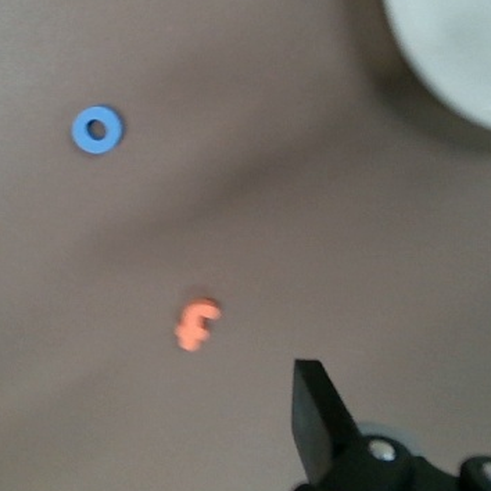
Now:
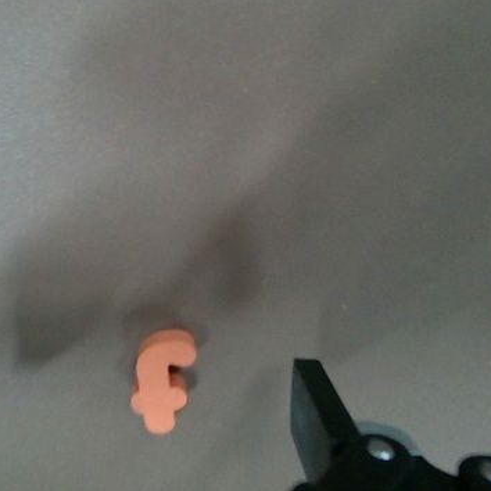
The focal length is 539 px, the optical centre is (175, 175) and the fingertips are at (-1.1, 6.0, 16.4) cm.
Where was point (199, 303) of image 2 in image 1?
[224, 289]
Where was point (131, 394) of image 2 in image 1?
[174, 325]
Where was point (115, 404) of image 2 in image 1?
[165, 330]
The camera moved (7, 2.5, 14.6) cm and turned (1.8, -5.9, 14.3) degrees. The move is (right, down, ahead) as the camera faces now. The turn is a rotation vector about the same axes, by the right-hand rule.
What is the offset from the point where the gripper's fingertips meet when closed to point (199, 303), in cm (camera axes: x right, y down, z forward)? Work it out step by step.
In image 1: (224, 289)
Lens distortion: small
Without the rotation = (224, 289) rotated by (-1.8, 5.9, -14.3) degrees = (310, 286)
Parallax in x = 310 - 199 = 111 px
Pixels from centre = 310 - 175 = 135 px
Depth = (focal length * move right - pixels from centre * move ahead) / parallax = (539 * 7 - 135 * 14.6) / 111 = (3773 - 1971) / 111 = 1802 / 111 = 16.2 cm
Right of the camera = (x - centre x) * depth / focal length = (199 - 175) * 16.2 / 539 = 0.7 cm
Down from the camera = (y - centre y) * depth / focal length = (303 - 175) * 16.2 / 539 = 3.8 cm
Offset = (right, down, depth) - fingertips = (0.7, 3.8, 16.2) - (-1.1, 6.0, 16.4) = (1.8, -2.2, -0.2) cm
Would the fingertips close on that exact spot? no
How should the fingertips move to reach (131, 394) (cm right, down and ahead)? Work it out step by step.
In image 1: (174, 325)
Lens distortion: small
Without the rotation = (174, 325) rotated by (-1.8, 5.9, -14.3) degrees = (269, 333)
Parallax in x = 269 - 131 = 138 px
Pixels from centre = 269 - 175 = 94 px
Depth = (focal length * move right - pixels from centre * move ahead) / parallax = (539 * 7 - 94 * 14.6) / 138 = (3773 - 1372.4) / 138 = 2400.6 / 138 = 17.4 cm
Right of the camera = (x - centre x) * depth / focal length = (131 - 175) * 17.4 / 539 = -1.4 cm
Down from the camera = (y - centre y) * depth / focal length = (394 - 175) * 17.4 / 539 = 7.1 cm
Offset = (right, down, depth) - fingertips = (-1.4, 7.1, 17.4) - (-1.1, 6.0, 16.4) = (-0.3, 1.1, 1.0) cm
Would the fingertips close on that exact spot? maybe
